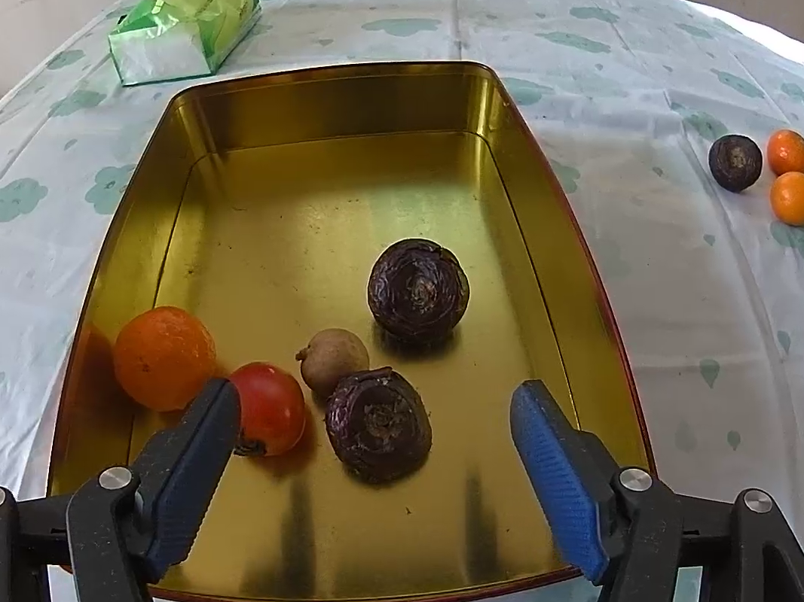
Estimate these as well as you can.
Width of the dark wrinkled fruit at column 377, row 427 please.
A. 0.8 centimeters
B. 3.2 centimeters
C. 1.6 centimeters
B. 3.2 centimeters
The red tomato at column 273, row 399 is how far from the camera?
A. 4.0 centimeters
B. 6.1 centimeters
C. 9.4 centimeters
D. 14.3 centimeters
D. 14.3 centimeters
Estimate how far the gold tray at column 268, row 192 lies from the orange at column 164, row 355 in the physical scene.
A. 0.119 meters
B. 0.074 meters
A. 0.119 meters
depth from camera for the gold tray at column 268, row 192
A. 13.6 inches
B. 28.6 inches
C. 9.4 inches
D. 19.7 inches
C. 9.4 inches
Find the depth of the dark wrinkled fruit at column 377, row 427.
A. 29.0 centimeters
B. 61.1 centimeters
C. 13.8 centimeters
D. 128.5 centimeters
C. 13.8 centimeters
